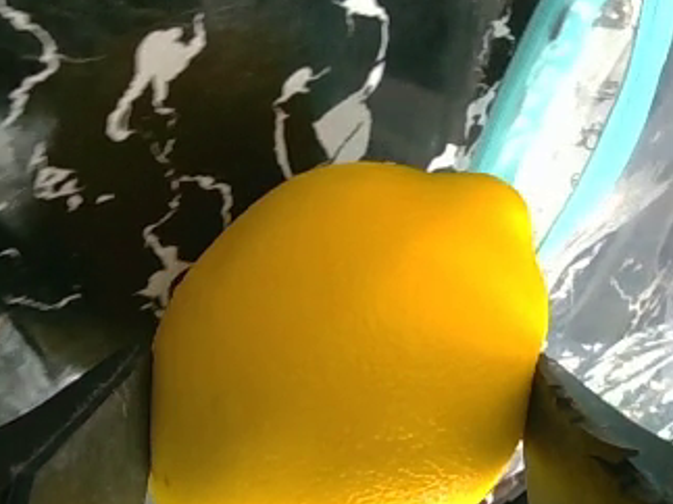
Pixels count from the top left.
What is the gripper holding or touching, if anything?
The gripper is holding a yellow lemon between its jaws.
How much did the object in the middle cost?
Can't tell from the photo.
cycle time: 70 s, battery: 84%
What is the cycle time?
The cycle time is 70 seconds.
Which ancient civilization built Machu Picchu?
The Inca.
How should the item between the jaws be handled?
Grip it gently to avoid bruising.
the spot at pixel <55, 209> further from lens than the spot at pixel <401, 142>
no
